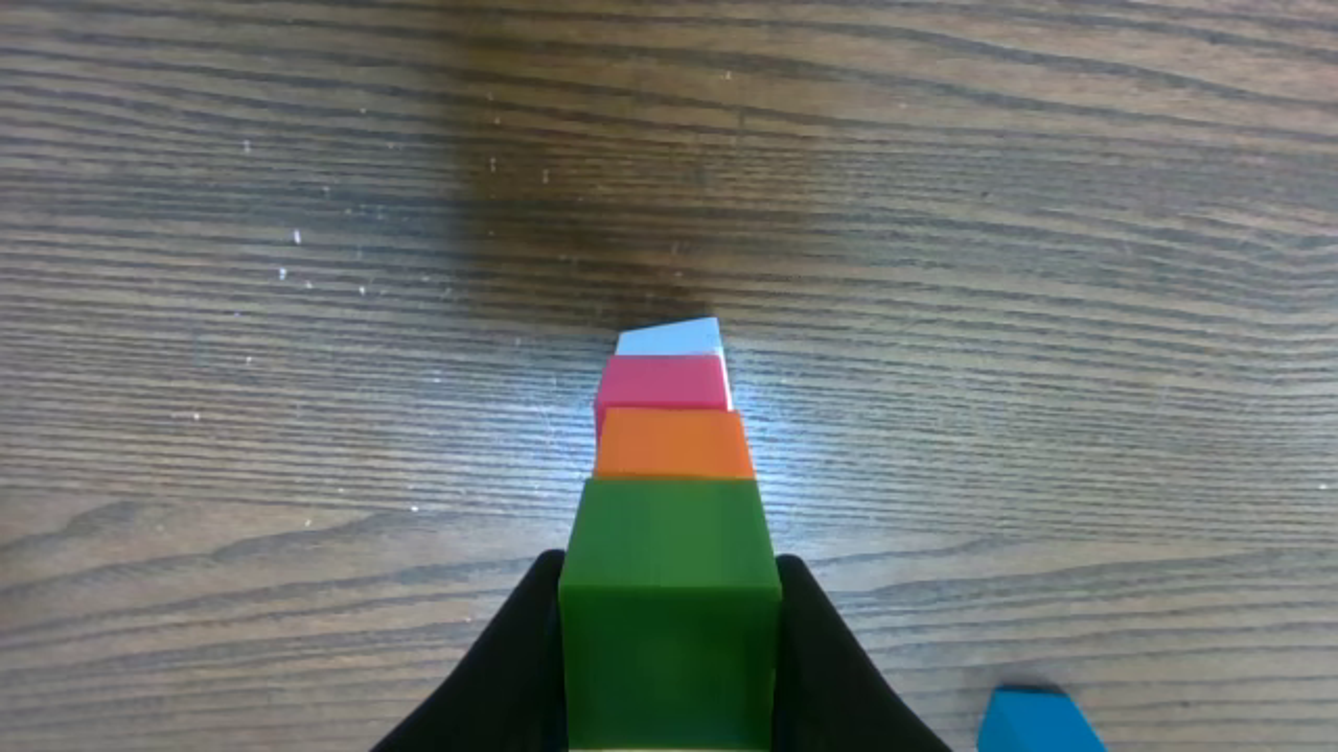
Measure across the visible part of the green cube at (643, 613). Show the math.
Actual span ≈ 2.6 cm
Opposite edges: (560, 612), (776, 615)
Apparent span = √((776 − 560)² + (615 − 612)²) = 216 px
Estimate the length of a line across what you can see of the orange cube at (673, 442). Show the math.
Actual span ≈ 2.4 cm
Opposite edges: (601, 442), (747, 444)
Apparent span = √((747 − 601)² + (444 − 442)²) = 146 px
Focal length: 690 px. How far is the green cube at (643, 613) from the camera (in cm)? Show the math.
Depth = focal length × actual span ÷ apparent span = 690 × 2.6 ÷ 216 = 8.3 cm
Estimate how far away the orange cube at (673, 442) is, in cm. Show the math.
Depth = focal length × actual span ÷ apparent span = 690 × 2.4 ÷ 146 = 11.3 cm
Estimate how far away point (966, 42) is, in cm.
15.7
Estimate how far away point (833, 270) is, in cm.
17.4
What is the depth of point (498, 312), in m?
0.178
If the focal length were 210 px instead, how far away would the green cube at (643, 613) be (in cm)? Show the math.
Depth = focal length × actual span ÷ apparent span = 210 × 2.6 ÷ 216 = 2.5 cm
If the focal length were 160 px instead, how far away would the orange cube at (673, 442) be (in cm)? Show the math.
Depth = focal length × actual span ÷ apparent span = 160 × 2.4 ÷ 146 = 2.6 cm
